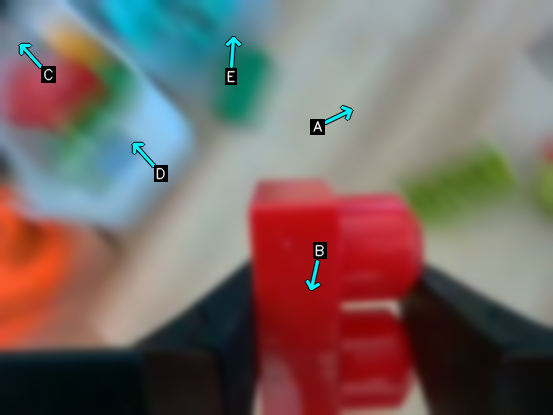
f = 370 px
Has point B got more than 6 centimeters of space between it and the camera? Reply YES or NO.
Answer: YES
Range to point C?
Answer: approximately 37.1 centimeters
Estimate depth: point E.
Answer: approximately 33.3 centimeters
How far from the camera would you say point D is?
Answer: approximately 29.4 centimeters
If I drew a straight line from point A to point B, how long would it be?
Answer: approximately 23.7 centimeters
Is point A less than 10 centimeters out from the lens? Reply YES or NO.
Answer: NO
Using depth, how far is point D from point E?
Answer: approximately 12.9 centimeters
